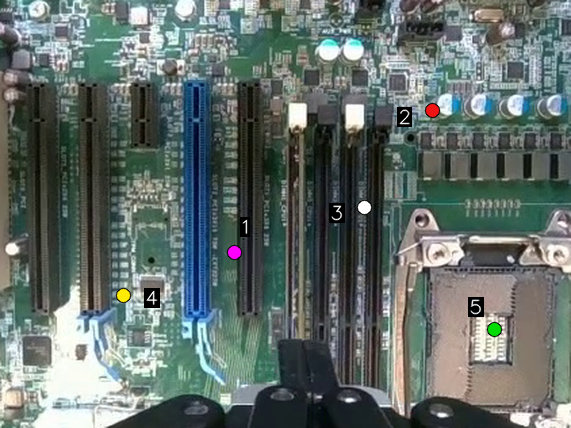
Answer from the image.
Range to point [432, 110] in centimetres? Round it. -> 21
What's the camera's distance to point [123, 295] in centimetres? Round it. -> 21
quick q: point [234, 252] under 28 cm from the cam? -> yes
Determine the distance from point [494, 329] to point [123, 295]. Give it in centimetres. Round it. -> 15
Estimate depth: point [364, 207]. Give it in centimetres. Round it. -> 21
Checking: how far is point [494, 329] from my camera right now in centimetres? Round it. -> 22
